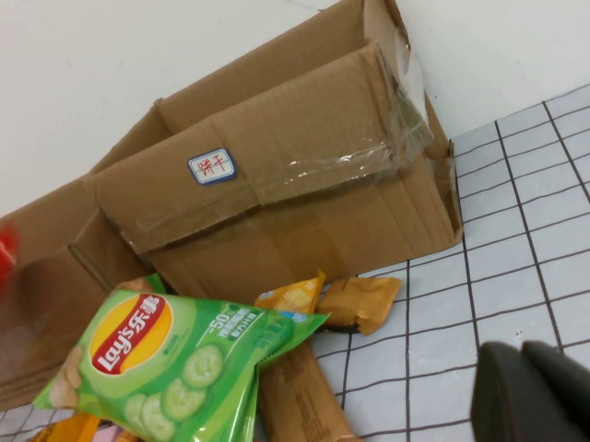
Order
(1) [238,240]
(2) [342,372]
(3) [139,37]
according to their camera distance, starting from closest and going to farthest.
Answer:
(2) [342,372], (1) [238,240], (3) [139,37]

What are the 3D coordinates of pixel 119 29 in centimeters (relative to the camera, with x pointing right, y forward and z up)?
(-17.5, 57.1, 20.7)

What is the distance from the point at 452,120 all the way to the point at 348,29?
0.514ft

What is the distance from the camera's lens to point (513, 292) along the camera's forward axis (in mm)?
398

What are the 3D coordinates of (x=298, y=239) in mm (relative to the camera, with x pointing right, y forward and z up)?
(5, 473, -6)

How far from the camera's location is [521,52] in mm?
554

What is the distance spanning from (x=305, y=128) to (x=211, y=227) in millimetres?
133

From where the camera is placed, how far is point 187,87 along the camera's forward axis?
23.08 inches

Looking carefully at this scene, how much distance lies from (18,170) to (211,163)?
0.379 m

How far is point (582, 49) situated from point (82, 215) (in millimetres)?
583

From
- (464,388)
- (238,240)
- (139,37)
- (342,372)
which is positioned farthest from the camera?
(139,37)

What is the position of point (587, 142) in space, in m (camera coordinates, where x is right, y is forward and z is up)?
(0.258, 0.492, 0.080)

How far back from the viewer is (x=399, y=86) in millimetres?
385

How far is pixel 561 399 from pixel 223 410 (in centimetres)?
27.0

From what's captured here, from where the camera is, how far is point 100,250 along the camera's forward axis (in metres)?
0.490

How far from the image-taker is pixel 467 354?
1.227ft

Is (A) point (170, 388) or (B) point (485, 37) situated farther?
(B) point (485, 37)

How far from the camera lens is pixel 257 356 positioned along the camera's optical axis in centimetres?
35.3

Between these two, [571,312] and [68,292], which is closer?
[571,312]

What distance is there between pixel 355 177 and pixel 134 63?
312 mm

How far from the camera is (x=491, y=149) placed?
21.88 inches

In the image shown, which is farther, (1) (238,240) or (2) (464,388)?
(1) (238,240)

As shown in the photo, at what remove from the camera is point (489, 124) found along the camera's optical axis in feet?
1.950
